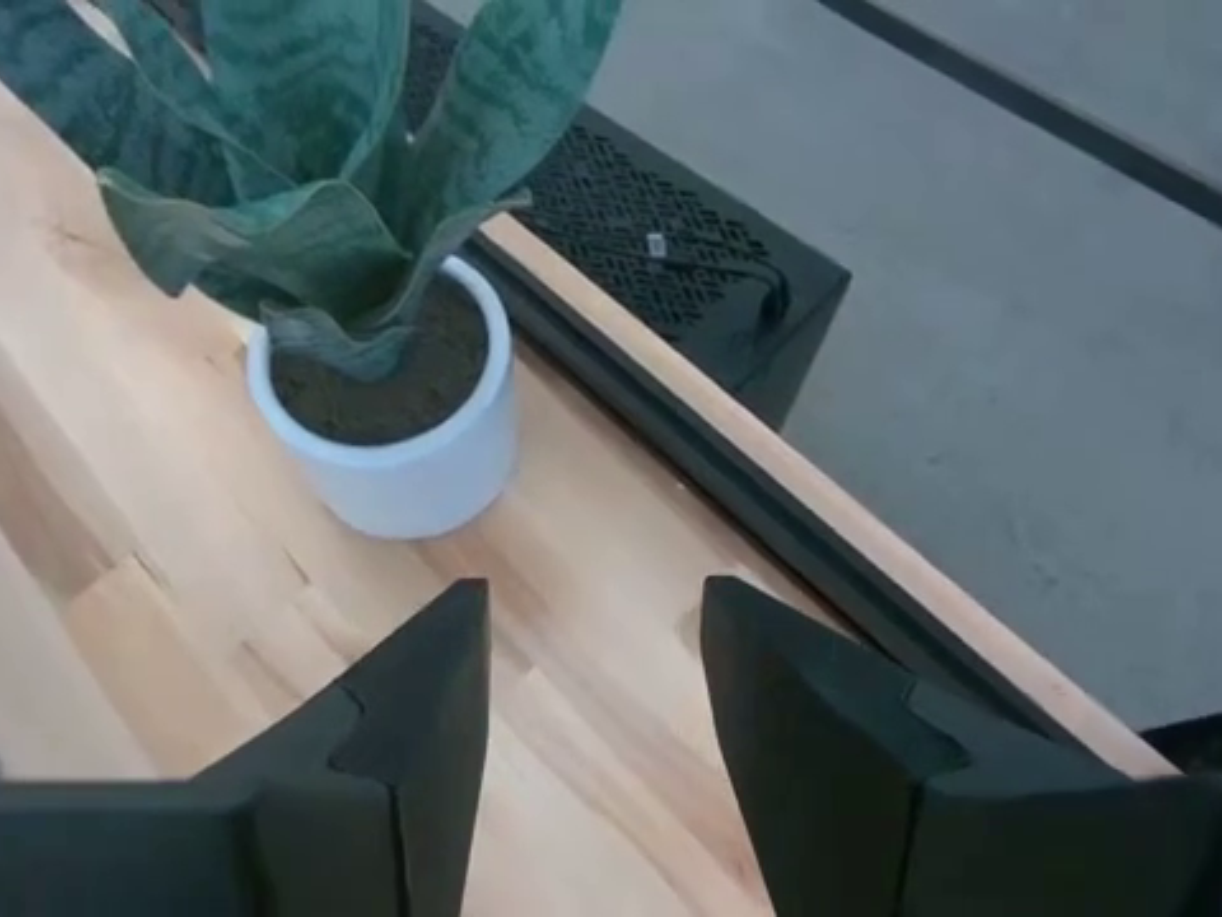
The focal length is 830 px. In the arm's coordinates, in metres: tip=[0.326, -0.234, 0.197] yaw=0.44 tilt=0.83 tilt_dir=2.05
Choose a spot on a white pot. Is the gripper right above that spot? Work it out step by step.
White pot: at (408, 487)
Going straight down, the gripper lands at: (568, 782)
Error right in the picture ≈ -0.056 m
Error up in the picture ≈ 0.094 m
Picture right, in the arm's axes = (cos(yaw), sin(yaw)) = (cos(0.44), sin(0.44)) = (0.905, 0.426)
Picture up, in the arm's axes = (-sin(yaw), cos(yaw)) = (-0.426, 0.905)
Move = error right * picture right + error up * picture up = -0.056 * (0.905, 0.426) + 0.094 * (-0.426, 0.905) = (-0.091, 0.061) m
New position = tip + move = (0.326, -0.234) + (-0.091, 0.061) = (0.235, -0.173) m
Length of the move = sqrt((-0.091)^2 + 0.061^2) = 0.110 m
Lined up (within 0.02 m)? 0.110 >= 0.02, so no
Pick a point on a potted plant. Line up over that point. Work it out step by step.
Potted plant: at (286, 202)
Going straight down, the gripper lands at: (568, 782)
Error right in the picture ≈ -0.055 m
Error up in the picture ≈ 0.085 m
Picture right, in the arm's axes = (cos(yaw), sin(yaw)) = (cos(0.44), sin(0.44)) = (0.905, 0.426)
Picture up, in the arm's axes = (-sin(yaw), cos(yaw)) = (-0.426, 0.905)
Move = error right * picture right + error up * picture up = -0.055 * (0.905, 0.426) + 0.085 * (-0.426, 0.905) = (-0.086, 0.053) m
New position = tip + move = (0.326, -0.234) + (-0.086, 0.053) = (0.240, -0.181) m
Length of the move = sqrt((-0.086)^2 + 0.053^2) = 0.101 m
Lined up before moving (within 0.02 m)? 0.101 >= 0.02, so no
